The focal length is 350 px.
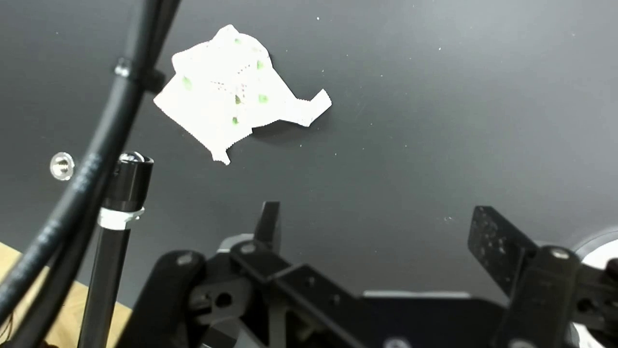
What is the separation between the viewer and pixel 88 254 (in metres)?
0.530

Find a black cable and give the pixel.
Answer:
(91, 160)

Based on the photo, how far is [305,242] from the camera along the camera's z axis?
47.6 centimetres

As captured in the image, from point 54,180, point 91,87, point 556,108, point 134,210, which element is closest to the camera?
point 134,210

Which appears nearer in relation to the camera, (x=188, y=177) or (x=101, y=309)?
(x=101, y=309)

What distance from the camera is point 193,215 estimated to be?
493mm

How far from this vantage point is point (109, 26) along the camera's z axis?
0.459 metres

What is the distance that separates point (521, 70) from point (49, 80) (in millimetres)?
600

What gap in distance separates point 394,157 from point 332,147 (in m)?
0.078

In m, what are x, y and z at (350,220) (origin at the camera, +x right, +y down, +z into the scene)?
(0.052, 0.058, 0.460)

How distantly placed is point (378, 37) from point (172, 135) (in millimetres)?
291

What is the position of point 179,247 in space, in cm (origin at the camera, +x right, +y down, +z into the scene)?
(-18.8, 10.2, 50.6)

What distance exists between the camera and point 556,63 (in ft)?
1.275

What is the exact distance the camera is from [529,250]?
0.407ft

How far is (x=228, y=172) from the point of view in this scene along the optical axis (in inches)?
18.60

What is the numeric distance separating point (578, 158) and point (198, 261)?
1.487 feet

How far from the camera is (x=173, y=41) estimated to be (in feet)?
1.471

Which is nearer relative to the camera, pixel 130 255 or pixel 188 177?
pixel 188 177
